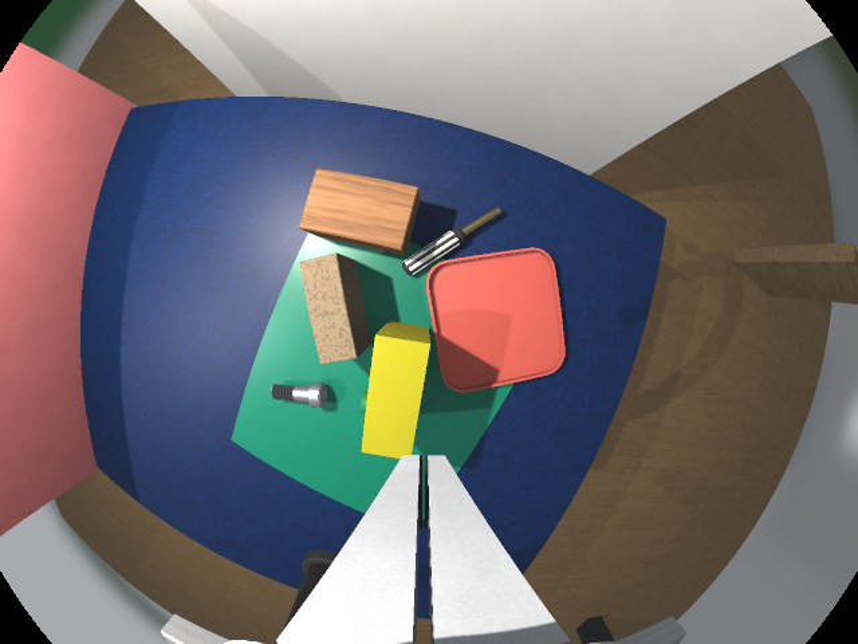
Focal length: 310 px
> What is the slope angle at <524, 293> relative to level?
0 deg
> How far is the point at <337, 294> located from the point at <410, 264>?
9.4 cm
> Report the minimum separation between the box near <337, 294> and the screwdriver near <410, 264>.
5.2 cm
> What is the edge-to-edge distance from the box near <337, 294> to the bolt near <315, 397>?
4.5 cm
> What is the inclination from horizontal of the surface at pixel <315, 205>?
0 deg
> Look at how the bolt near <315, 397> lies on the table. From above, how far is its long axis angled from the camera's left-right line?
1 deg
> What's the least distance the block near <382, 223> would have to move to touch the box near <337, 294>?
1.7 cm
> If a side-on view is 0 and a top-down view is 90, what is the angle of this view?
84 deg
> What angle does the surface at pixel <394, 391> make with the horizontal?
0 deg
